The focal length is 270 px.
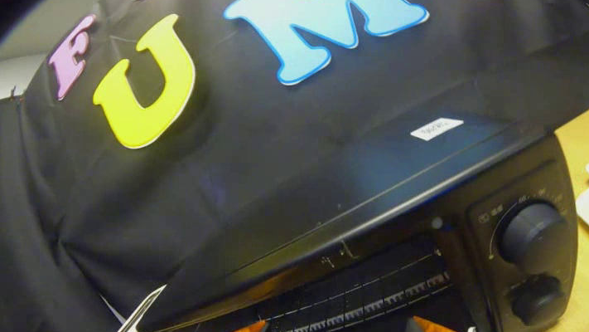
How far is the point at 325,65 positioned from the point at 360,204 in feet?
1.30

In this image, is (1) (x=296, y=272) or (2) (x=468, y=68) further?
(2) (x=468, y=68)

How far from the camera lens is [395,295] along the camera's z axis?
0.21m

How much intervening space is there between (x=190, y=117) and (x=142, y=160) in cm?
17.5

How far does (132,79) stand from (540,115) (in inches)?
34.88

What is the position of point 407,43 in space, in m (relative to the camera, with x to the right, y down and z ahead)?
(0.189, -0.264, 0.408)

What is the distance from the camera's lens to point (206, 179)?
21.29 inches

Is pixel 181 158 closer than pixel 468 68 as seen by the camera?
No

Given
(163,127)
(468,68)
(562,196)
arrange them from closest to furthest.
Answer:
(562,196)
(468,68)
(163,127)

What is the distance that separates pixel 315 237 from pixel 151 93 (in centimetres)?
58.3

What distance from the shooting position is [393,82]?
43.0 cm

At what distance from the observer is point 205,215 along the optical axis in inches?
22.11

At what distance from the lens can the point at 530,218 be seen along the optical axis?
79 millimetres

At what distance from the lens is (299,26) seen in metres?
0.45

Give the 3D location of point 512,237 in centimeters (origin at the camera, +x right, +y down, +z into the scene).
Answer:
(9.4, 3.1, 8.3)

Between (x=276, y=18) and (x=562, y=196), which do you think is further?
(x=276, y=18)

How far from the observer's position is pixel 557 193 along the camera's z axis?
0.256 feet

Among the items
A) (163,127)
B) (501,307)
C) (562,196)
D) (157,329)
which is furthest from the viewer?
(163,127)

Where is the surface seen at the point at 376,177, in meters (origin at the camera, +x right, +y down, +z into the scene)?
(0.049, 0.007, 0.156)

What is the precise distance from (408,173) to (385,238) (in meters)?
0.05

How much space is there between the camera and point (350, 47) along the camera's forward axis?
43.8cm

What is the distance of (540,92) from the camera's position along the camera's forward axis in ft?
1.08

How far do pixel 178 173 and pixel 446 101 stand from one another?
1.821ft
